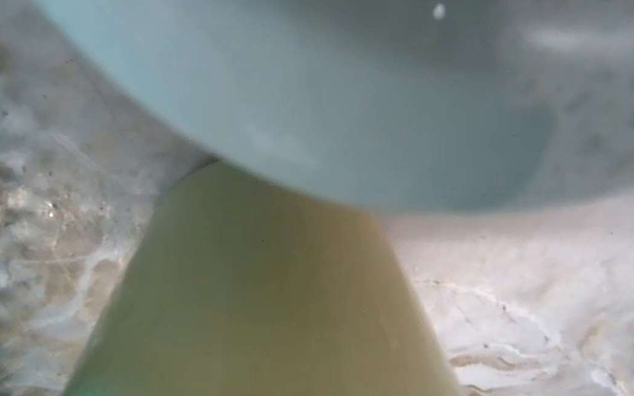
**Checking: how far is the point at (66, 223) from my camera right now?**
11.6 cm

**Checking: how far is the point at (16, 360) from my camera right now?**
13.2 cm

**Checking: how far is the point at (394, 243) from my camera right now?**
13.9 cm

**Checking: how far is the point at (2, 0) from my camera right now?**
9.1 cm

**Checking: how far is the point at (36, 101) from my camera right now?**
10.2 cm

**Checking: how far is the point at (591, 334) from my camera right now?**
16.8 cm

